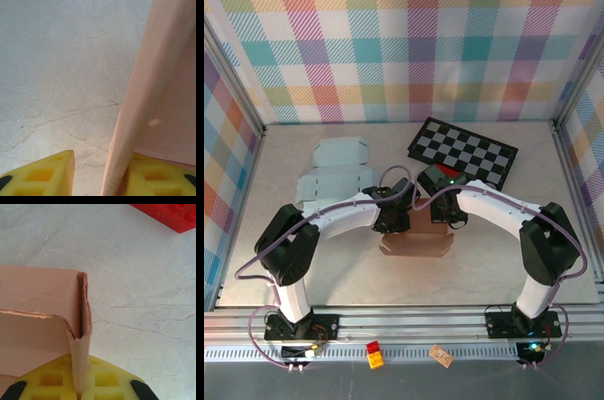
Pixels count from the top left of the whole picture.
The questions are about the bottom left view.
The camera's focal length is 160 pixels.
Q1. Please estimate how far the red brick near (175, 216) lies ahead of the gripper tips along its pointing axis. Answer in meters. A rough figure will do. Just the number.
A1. 0.08

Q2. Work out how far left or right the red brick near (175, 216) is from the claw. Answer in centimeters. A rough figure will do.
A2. right: 8

